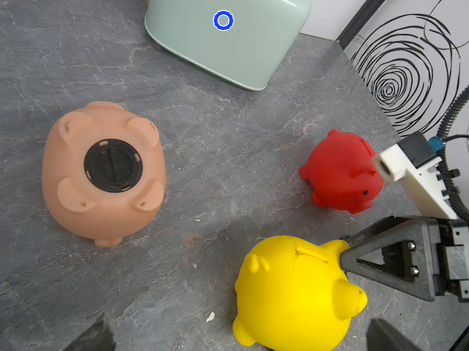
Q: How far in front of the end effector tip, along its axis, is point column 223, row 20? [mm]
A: 376 mm
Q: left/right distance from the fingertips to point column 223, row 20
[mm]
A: left: 21 mm
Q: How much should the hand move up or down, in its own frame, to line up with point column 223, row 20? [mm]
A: up: 109 mm
